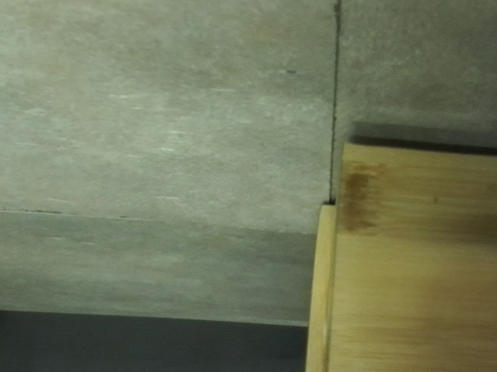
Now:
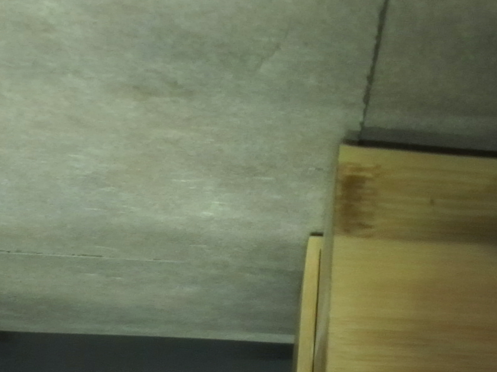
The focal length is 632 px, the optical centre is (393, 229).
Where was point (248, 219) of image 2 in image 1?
[218, 157]
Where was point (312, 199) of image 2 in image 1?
[292, 124]
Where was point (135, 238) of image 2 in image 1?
[91, 187]
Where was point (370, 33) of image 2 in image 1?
out of view
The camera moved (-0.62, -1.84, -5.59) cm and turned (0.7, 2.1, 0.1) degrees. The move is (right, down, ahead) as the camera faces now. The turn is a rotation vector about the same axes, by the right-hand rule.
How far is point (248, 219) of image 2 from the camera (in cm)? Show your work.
In image 1: (218, 157)
Lens distortion: small
With the camera's turn undone = (218, 157) rotated by (-0.7, -2.1, -0.1) degrees = (193, 164)
Disparity in x = 193 - 248 = -55 px
Pixels from centre = 193 - 393 = -200 px
Depth = (focal length * move right - pixels from centre * move ahead) / disparity = (632 * (-0.62) - (-200) * (-5.59)) / (-55) = (-391.84 - 1118) / (-55) = -1509.84 / (-55) = 27.5 cm
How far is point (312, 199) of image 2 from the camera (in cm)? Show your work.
In image 1: (292, 124)
Lens distortion: small
With the camera's turn undone = (292, 124) rotated by (-0.7, -2.1, -0.1) degrees = (268, 131)
Disparity in y = 131 - 199 = -68 px
Pixels from centre = 131 - 229 = -98 px
Depth = (focal length * move down - pixels from centre * move ahead) / disparity = (632 * (-1.84) - (-98) * (-5.59)) / (-68) = (-1162.88 - 547.82) / (-68) = -1710.7 / (-68) = 25.2 cm
